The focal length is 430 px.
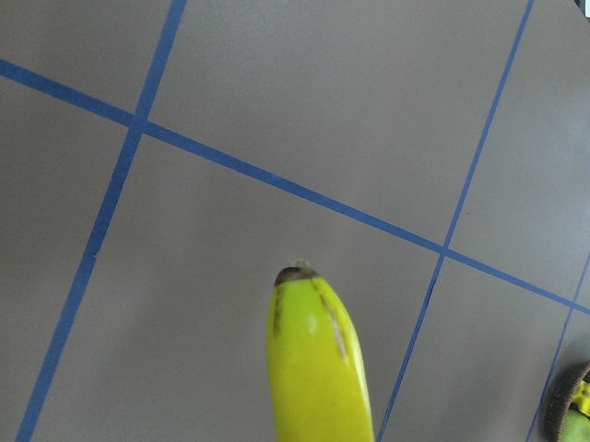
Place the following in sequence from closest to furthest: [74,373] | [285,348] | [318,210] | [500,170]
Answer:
[285,348] → [74,373] → [318,210] → [500,170]

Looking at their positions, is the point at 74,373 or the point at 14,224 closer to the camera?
the point at 14,224

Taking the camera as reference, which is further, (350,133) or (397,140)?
(397,140)

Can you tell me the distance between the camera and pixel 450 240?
0.545 meters

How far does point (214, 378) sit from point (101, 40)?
294mm

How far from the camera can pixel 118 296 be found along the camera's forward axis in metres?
0.335

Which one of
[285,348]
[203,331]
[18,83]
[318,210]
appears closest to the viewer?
[285,348]

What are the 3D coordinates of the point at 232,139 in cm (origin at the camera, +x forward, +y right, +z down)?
(36.3, -5.3, -7.1)

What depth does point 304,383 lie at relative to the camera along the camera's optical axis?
0.140 m

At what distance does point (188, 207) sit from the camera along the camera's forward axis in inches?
13.90

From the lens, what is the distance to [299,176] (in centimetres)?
40.5

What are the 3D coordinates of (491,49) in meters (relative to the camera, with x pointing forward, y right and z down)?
(0.521, 0.240, -0.212)

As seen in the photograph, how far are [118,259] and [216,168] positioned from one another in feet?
0.348

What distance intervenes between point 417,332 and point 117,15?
46.6 cm

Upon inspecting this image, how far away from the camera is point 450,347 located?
586mm

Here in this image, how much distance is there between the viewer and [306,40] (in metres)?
0.384

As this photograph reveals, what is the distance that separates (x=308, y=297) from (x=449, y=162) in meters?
0.421

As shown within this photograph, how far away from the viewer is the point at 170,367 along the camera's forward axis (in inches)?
14.53

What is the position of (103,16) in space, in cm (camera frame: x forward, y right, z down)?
(29.6, -13.3, -14.4)

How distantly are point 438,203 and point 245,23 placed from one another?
307mm

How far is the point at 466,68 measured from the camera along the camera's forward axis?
503mm

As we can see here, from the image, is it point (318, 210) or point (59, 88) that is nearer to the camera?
point (59, 88)

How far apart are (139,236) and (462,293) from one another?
43.2 cm
